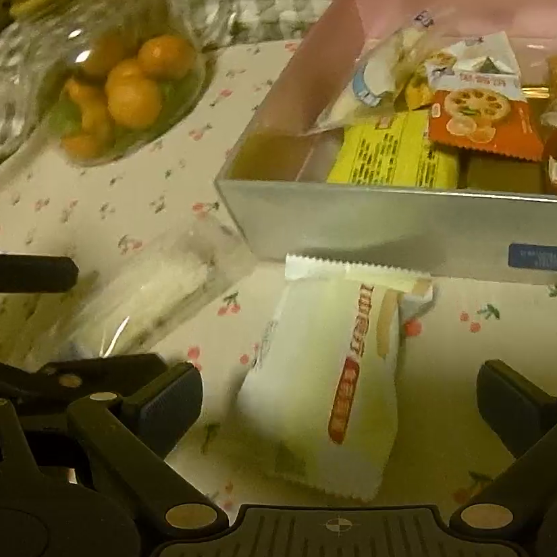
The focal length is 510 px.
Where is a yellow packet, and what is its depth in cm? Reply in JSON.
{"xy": [389, 151], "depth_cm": 21.0}
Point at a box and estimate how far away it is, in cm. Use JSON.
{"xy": [464, 233], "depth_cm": 16.8}
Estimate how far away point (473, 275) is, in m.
0.18
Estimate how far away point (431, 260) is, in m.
0.18
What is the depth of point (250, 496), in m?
0.15
